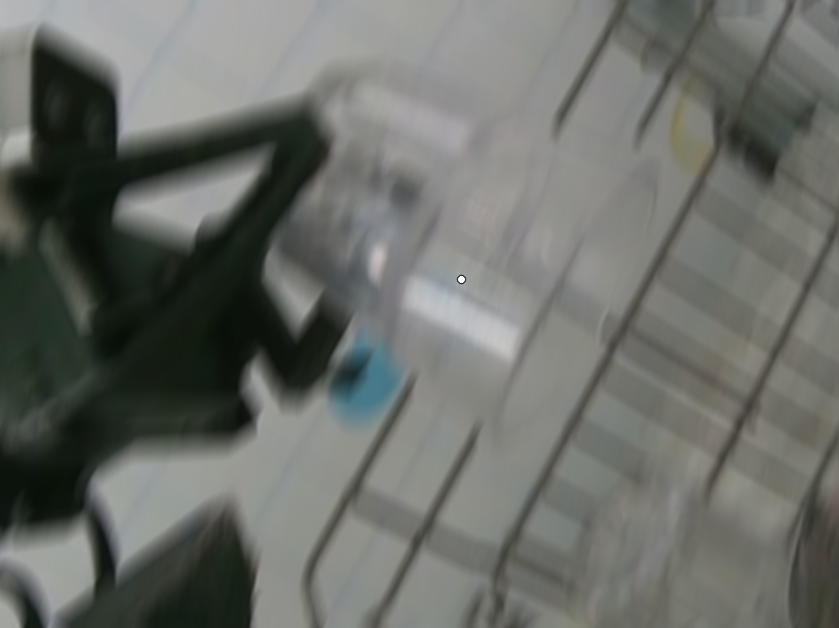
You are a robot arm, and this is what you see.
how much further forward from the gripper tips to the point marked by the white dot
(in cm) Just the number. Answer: 11.1
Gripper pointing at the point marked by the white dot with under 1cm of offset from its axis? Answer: no
